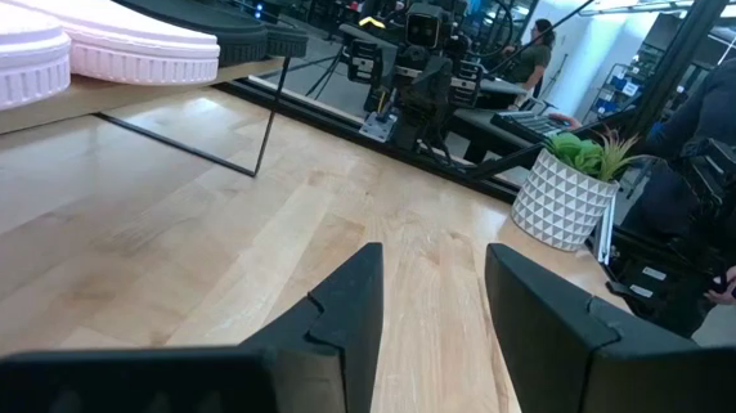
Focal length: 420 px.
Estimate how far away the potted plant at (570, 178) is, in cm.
62.0
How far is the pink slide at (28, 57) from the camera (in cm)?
14.6
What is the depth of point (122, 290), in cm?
27.7
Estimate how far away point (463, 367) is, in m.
0.33
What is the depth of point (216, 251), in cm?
34.4
